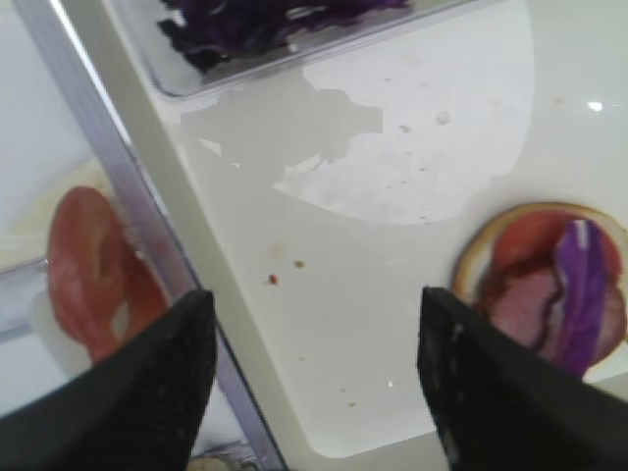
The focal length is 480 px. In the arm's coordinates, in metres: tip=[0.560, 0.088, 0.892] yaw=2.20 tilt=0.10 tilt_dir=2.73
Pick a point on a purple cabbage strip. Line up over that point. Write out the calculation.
Purple cabbage strip: pixel (581, 265)
Where the gripper would land: (295, 200)
Gap right in the image ~ 0.115 m
Gap up in the image ~ -0.018 m
Image right, in the arm's axes = (cos(yaw), sin(yaw)) = (cos(2.20), sin(2.20)) = (-0.589, 0.808)
Image up, in the arm's axes = (-sin(yaw), cos(yaw)) = (-0.808, -0.589)
Move = gap right * image right + gap up * image up = 0.115 * (-0.589, 0.808) + (-0.018) * (-0.808, -0.589) = (-0.053, 0.104) m
Goal = tip + move = (0.560, 0.088) + (-0.053, 0.104) = (0.507, 0.192) m
Length of the move = sqrt((-0.053)**2 + 0.104**2) = 0.117 m
Lined up to begin with (within 0.02 m)? 0.117 >= 0.02, so no
